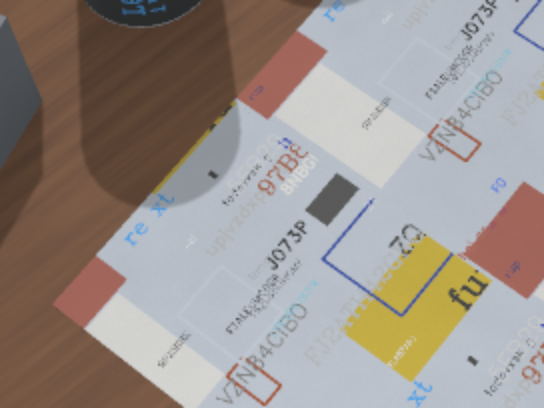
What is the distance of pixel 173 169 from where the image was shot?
1.649 ft

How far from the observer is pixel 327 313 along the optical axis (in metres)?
0.478

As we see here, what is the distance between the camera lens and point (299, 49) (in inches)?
20.45

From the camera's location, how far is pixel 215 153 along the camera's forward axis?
50.4cm

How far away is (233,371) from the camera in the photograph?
47.1cm

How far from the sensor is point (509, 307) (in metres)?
0.475

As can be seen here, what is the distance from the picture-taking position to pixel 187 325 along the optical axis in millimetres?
479

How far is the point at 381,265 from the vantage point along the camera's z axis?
1.586ft
